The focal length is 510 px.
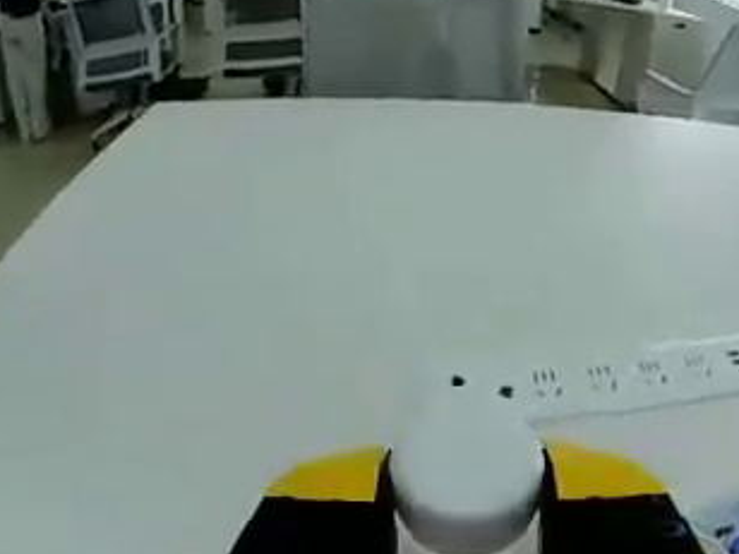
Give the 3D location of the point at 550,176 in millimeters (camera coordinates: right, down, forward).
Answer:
(215, -120, 569)

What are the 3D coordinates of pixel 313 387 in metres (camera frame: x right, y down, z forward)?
(-0.040, 0.074, 0.337)

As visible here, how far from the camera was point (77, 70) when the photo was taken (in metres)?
2.237

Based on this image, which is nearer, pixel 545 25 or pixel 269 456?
pixel 269 456

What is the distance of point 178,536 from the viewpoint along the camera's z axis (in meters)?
0.248

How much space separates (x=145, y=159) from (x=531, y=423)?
57.8cm

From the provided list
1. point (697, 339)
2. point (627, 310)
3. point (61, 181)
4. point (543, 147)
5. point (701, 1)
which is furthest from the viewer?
point (701, 1)

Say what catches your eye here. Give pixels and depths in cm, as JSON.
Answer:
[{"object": "desk", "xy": [284, 281], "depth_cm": 42.6}]

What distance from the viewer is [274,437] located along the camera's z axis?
0.998ft

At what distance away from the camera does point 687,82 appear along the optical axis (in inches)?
100.15

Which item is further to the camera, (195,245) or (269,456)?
(195,245)

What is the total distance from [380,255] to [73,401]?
289 mm

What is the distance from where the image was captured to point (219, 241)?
0.474 metres

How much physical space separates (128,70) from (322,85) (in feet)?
6.296

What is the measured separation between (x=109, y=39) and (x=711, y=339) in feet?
9.070

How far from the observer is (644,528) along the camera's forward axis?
0.073m

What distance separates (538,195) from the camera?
0.533 meters

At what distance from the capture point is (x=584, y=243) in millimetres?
459
